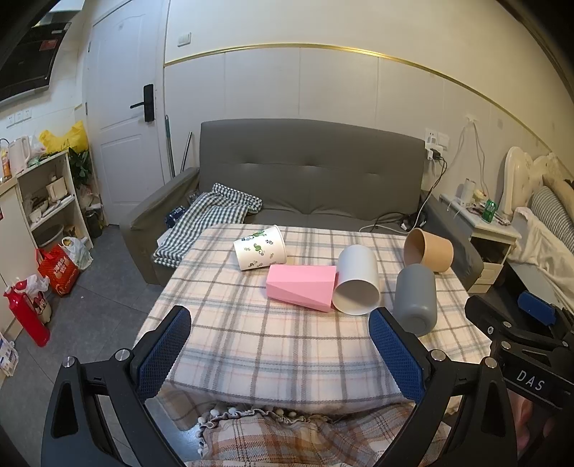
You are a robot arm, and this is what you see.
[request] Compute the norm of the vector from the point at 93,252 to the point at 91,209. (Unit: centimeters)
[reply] Somewhere around 43 centimeters.
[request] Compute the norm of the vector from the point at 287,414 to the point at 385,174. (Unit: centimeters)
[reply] Somewhere around 105 centimeters.
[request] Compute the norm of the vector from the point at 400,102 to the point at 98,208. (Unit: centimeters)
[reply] Somewhere around 233 centimeters.
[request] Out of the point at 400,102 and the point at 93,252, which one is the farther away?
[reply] The point at 93,252 is the farther one.
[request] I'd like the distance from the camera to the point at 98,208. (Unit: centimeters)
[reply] Close to 144 centimeters.
